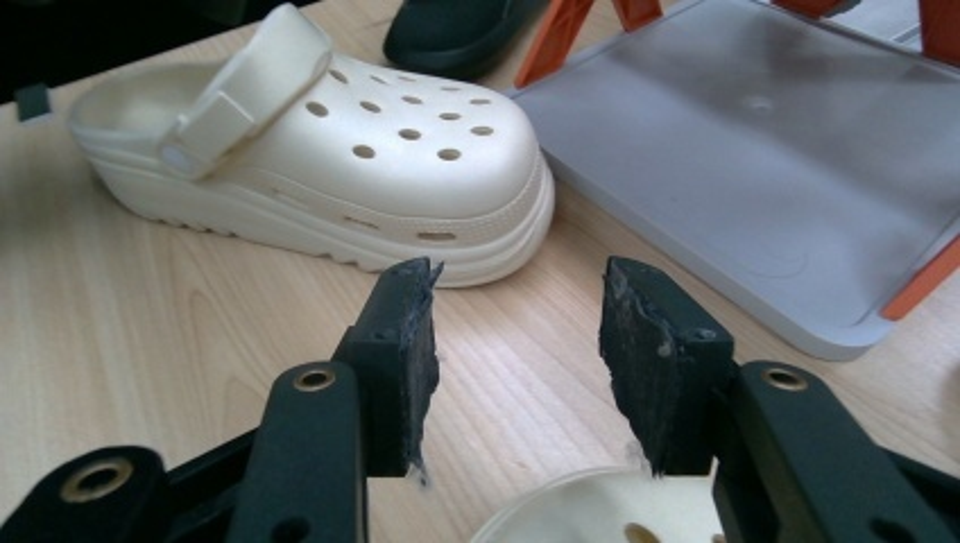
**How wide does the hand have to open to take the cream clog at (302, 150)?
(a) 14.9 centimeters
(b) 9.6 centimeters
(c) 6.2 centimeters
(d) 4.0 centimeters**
(b) 9.6 centimeters

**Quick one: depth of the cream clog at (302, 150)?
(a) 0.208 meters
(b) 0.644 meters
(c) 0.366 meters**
(a) 0.208 meters

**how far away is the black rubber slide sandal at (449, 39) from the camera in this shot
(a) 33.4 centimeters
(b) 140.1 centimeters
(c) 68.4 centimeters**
(a) 33.4 centimeters

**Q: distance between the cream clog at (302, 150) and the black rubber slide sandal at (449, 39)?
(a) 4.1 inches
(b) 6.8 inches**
(b) 6.8 inches

